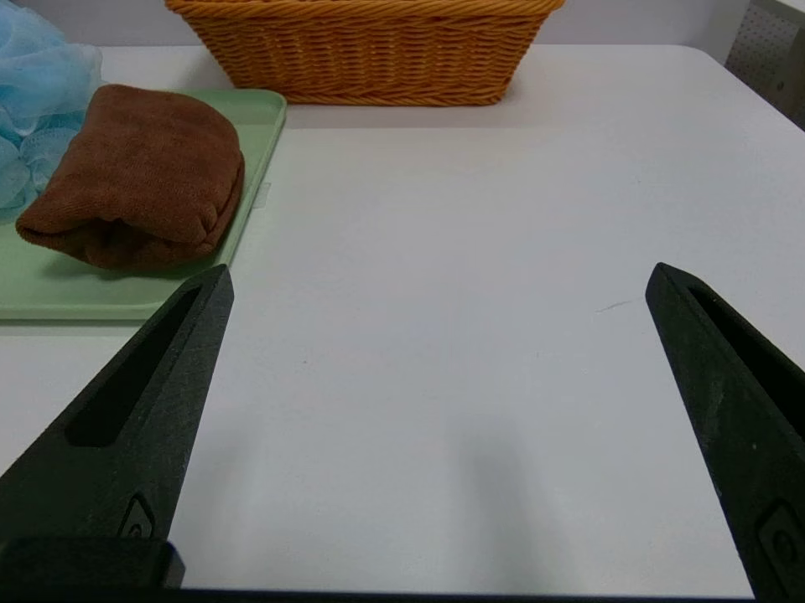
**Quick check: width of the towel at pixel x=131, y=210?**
roughly 3 in

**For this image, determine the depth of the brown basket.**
roughly 16 in

